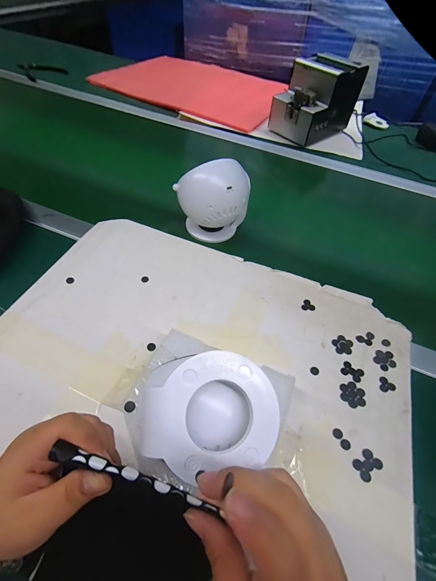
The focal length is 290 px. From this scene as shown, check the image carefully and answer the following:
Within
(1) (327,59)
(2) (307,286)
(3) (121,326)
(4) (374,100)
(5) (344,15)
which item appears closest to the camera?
(3) (121,326)

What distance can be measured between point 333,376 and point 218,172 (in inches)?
12.12

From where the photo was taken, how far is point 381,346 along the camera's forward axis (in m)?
0.373

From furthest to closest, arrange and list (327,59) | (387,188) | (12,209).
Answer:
(387,188), (327,59), (12,209)

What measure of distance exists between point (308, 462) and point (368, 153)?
2.332 feet

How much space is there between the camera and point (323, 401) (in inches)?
12.82

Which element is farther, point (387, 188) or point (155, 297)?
point (387, 188)

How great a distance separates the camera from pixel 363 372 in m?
0.351

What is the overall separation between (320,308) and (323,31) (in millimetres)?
947

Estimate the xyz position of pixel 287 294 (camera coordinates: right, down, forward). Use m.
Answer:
(0.099, 0.006, 0.415)

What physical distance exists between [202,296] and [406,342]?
278 millimetres

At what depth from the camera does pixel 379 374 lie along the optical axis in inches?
13.80

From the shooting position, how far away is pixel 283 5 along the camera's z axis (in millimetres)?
846

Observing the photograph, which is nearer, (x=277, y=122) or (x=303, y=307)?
(x=303, y=307)

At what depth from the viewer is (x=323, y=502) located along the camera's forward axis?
0.884 feet

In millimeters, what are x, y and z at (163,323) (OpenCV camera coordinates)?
(-71, 43, 373)

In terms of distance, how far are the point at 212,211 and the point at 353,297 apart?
0.237 m

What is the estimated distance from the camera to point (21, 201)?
50.0cm

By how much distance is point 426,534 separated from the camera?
263 mm

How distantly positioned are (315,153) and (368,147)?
12.9 centimetres

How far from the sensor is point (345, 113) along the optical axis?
74.8 cm

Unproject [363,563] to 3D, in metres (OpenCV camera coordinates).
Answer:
(0.124, 0.234, 0.246)

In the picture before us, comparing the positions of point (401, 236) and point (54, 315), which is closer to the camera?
point (54, 315)
